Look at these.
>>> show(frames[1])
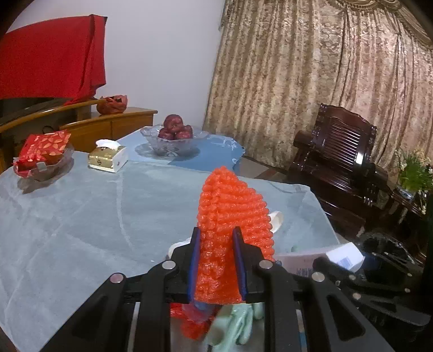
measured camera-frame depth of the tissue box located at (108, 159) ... 44.3cm
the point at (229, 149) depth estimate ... 82.9cm
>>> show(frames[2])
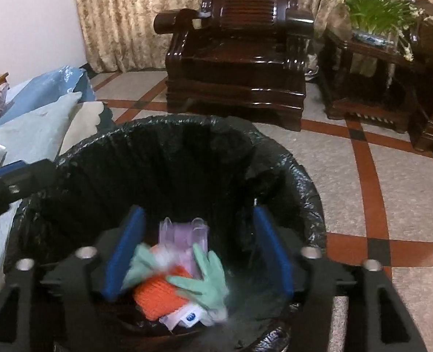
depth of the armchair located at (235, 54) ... 105.7cm
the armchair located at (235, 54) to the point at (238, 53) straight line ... 2.2cm
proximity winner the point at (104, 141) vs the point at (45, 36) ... the point at (104, 141)
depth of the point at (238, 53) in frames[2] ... 106.6cm
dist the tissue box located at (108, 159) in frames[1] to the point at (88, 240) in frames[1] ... 28.3cm
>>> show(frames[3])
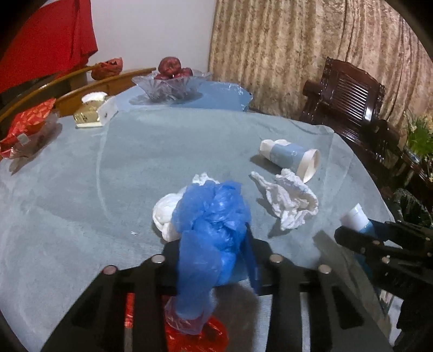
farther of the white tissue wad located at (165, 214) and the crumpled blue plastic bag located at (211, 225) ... the white tissue wad
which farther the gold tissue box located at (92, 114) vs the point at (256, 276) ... the gold tissue box located at (92, 114)
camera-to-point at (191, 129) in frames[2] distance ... 29.6cm
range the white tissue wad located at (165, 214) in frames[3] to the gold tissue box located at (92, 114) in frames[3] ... 37.9cm
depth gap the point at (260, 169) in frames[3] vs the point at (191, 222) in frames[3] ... 14.1cm
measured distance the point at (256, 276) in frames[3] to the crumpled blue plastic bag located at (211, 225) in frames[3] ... 4.0cm
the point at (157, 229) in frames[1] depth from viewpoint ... 30.0cm
